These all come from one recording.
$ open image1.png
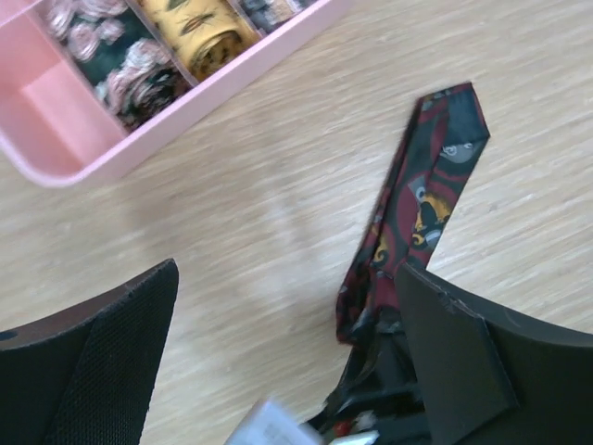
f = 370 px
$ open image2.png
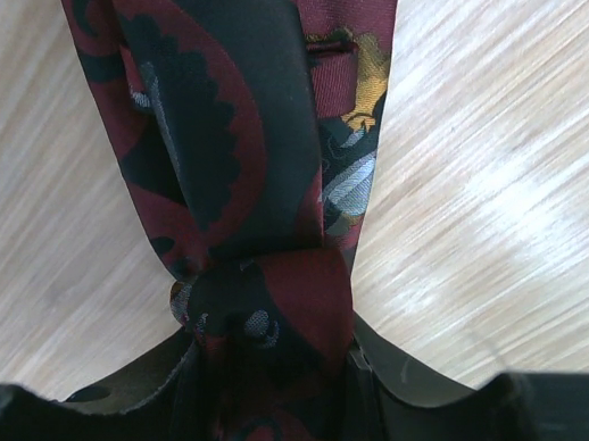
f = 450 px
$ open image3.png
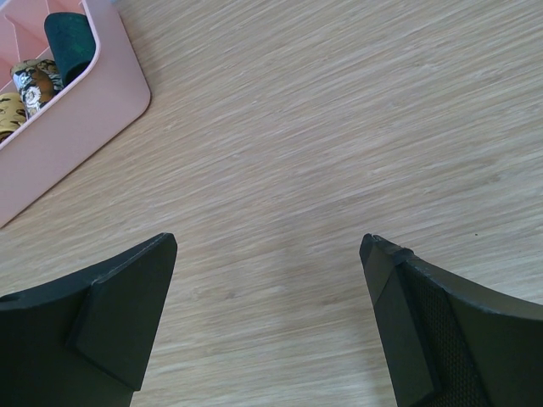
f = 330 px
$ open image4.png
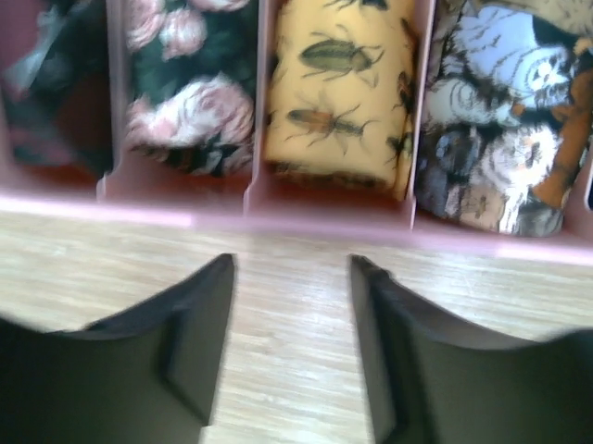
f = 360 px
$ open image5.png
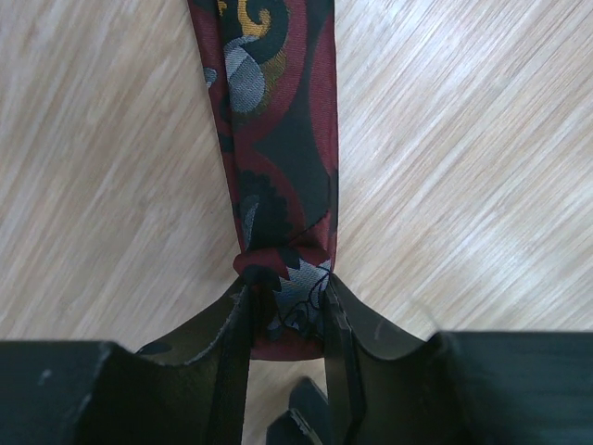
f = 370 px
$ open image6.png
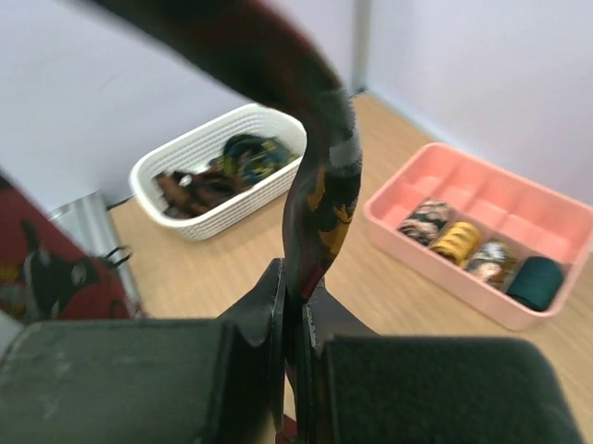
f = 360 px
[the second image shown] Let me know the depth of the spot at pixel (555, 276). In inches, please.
Approximately 6 inches.
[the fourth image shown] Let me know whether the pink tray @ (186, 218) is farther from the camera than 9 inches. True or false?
false
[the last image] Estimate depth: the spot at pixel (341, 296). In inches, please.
Maybe 24 inches.
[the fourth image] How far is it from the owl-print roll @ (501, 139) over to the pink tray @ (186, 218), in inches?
4 inches
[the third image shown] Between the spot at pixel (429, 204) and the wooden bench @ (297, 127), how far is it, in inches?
5 inches
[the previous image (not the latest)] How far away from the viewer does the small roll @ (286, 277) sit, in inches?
Approximately 5 inches.
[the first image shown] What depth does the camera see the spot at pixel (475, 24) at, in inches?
Roughly 14 inches.
